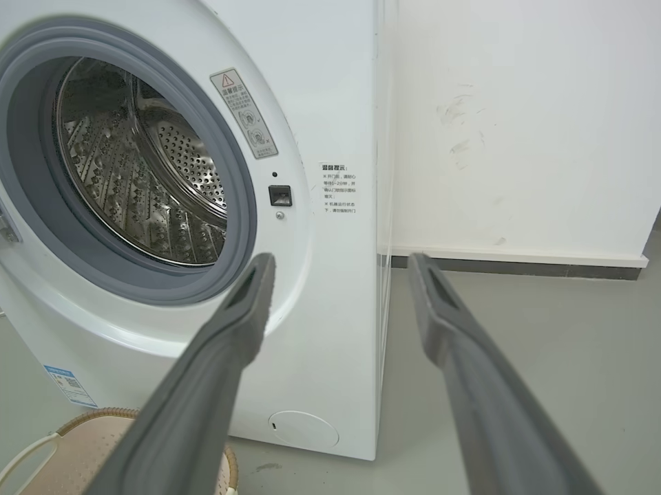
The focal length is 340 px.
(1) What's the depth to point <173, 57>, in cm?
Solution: 29.7 centimetres
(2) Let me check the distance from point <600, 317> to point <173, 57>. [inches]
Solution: 39.4 inches
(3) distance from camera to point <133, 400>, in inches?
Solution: 23.7 inches
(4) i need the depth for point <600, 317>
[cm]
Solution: 80.1 centimetres
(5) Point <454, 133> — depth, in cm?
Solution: 81.0 centimetres
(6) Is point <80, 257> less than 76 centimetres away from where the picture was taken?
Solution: yes
